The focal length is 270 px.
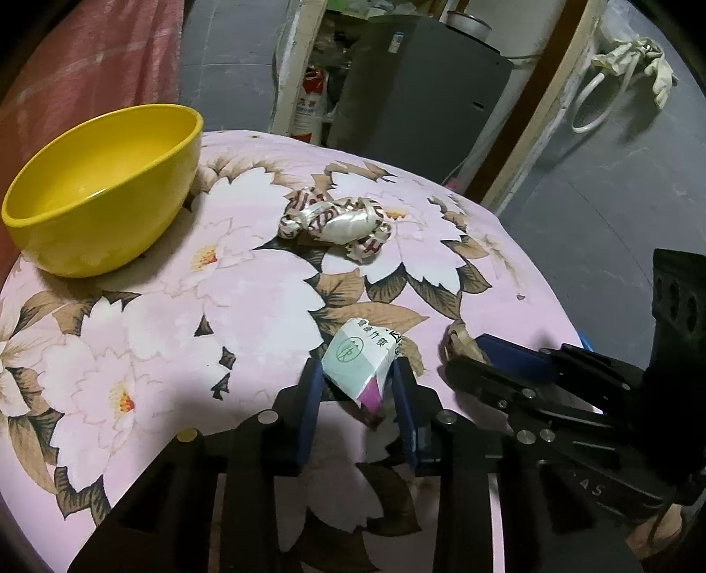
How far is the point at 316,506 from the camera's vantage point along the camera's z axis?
0.080 meters

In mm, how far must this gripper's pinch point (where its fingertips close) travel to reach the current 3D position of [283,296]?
50

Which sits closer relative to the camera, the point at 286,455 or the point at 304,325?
the point at 286,455

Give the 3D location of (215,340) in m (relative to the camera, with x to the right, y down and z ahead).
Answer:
(-0.064, 0.020, 0.113)

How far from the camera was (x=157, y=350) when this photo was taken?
3.88 inches

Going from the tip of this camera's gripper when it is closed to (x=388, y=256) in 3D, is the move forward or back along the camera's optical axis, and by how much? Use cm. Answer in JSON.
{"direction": "forward", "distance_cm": 3.1}

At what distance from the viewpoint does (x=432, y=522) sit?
8.3 centimetres

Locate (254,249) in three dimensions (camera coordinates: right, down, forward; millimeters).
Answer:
(-55, -26, 141)

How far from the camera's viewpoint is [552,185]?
66.8 centimetres

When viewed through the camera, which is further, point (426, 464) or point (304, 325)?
point (304, 325)

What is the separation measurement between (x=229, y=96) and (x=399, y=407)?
57.5 cm

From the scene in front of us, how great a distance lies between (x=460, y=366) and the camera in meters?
0.127

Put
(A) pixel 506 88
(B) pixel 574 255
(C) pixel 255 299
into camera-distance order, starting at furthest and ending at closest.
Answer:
1. (A) pixel 506 88
2. (B) pixel 574 255
3. (C) pixel 255 299

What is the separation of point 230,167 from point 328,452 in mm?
184

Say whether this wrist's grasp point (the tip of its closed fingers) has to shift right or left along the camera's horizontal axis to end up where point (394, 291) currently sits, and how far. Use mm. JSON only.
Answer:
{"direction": "right", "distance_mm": 23}

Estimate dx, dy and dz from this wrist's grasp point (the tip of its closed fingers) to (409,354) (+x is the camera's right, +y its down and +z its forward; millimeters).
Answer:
(29, -5, 6)

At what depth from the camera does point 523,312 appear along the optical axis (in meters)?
0.170

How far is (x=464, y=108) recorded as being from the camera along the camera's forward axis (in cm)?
81.8

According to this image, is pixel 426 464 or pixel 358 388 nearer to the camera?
pixel 426 464

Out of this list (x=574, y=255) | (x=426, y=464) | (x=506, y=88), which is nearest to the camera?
(x=426, y=464)

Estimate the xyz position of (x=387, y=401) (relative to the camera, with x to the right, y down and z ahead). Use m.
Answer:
(0.015, 0.049, 0.120)

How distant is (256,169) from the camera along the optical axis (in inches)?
6.39

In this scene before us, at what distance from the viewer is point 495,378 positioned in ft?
0.373

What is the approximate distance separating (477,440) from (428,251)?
128 millimetres

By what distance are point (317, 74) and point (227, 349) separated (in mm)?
1451

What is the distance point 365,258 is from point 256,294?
0.066 metres

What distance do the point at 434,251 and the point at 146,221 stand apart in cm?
16.8
